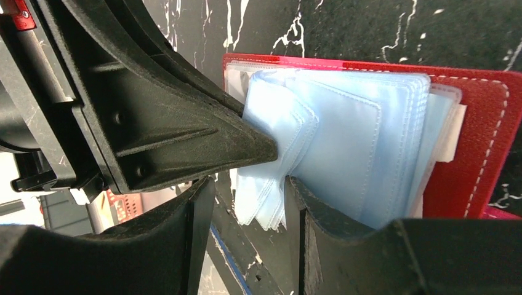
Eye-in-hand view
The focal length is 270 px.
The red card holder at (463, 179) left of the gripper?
No.
